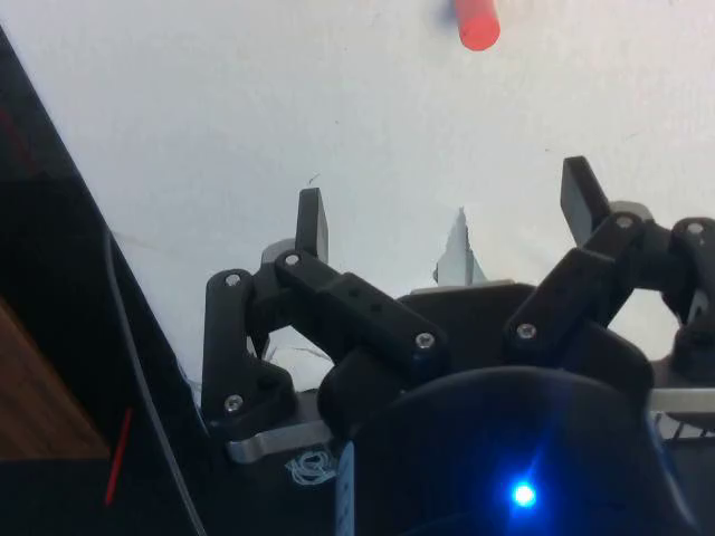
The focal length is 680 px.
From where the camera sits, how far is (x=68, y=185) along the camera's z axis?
142.7 centimetres

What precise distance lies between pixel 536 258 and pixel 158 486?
73.3 centimetres

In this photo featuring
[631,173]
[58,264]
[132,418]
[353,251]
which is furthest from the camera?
[58,264]

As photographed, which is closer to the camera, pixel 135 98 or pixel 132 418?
pixel 135 98

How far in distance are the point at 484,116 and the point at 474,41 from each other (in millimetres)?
122

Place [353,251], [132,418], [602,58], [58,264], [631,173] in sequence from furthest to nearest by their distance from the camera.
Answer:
[58,264] > [132,418] > [353,251] > [631,173] > [602,58]

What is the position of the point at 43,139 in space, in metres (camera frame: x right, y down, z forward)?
(-0.625, -0.278, 1.352)

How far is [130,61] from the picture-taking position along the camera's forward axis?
1.907ft

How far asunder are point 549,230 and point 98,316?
2.880 ft

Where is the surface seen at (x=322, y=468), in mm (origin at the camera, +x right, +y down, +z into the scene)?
(-59, 297, 1072)

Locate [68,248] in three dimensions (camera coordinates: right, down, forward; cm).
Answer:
(-56.6, -6.1, 133.2)

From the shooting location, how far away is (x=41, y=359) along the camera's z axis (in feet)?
3.065

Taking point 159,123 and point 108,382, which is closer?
point 159,123

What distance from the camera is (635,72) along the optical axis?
1.903 feet

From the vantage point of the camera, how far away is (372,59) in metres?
0.574

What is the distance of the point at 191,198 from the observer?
690 mm

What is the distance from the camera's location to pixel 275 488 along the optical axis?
1.112 meters

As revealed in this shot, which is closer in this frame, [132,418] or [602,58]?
[602,58]

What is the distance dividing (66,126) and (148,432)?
66.4cm

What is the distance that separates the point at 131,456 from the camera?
44.72 inches

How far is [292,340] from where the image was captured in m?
0.848

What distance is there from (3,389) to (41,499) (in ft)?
0.776

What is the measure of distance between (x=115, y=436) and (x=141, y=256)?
51.1 cm
